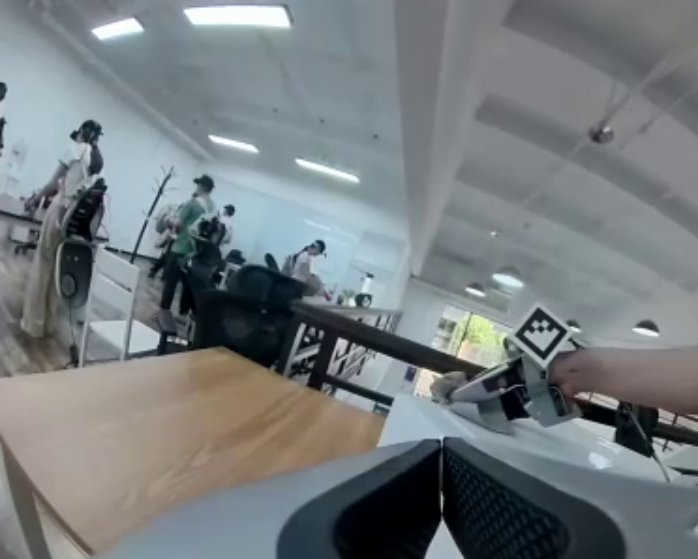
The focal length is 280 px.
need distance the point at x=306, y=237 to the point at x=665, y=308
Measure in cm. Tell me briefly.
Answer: The point at x=665, y=308 lies at a distance from the point at x=306, y=237 of about 742 cm.
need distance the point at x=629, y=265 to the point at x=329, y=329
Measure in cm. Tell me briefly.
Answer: The point at x=329, y=329 lies at a distance from the point at x=629, y=265 of about 573 cm.
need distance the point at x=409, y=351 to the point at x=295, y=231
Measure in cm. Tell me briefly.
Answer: The point at x=295, y=231 lies at a distance from the point at x=409, y=351 of about 533 cm.
